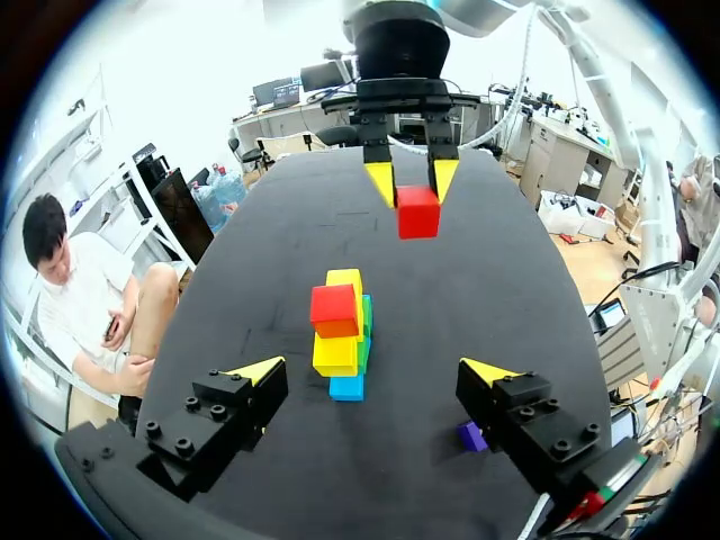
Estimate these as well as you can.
Q: Give the depth of point (521, 159) relative to the camera. In cm, please.
A: 220.8
Q: Camera-to-point (475, 114) range? In cm, please.
A: 211.8
Q: Find the depth of point (255, 287). In cm, please.
A: 33.2
Q: Check: point (311, 180) nearer than 100 centimetres to camera? Return a boolean.
A: True
Q: Compare the depth of point (381, 237) and point (251, 331). Which is farther?
A: point (381, 237)
Q: Estimate how far from the lens point (305, 324) is. In cm, please.
A: 28.7
